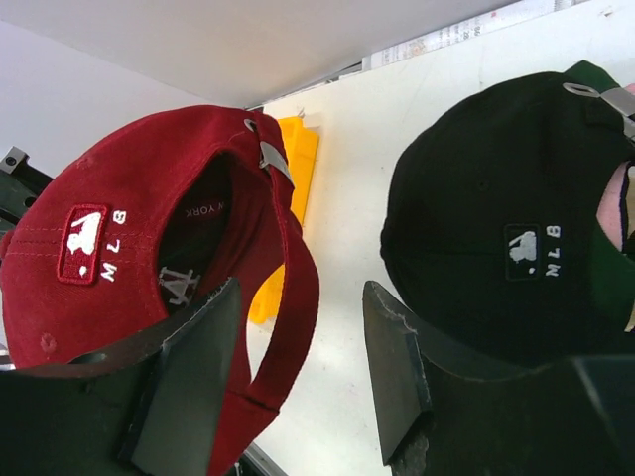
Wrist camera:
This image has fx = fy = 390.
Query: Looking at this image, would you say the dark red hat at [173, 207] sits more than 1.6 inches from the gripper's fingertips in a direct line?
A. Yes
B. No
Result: A
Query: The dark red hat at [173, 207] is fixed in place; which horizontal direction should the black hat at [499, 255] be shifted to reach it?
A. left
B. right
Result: A
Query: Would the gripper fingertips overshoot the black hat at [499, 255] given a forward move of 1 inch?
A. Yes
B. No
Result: B
